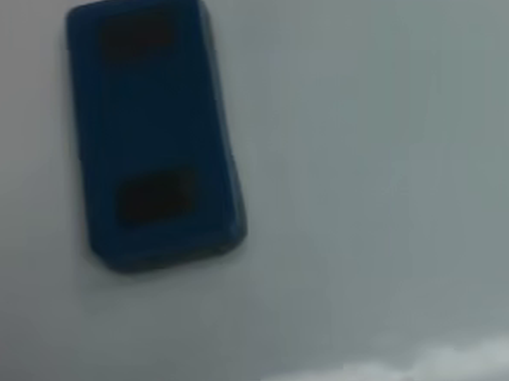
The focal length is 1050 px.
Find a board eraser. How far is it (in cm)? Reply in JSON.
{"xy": [161, 188], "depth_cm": 39.1}
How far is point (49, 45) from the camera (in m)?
0.448
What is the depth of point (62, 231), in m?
0.408
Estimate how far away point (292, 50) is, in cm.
43.8
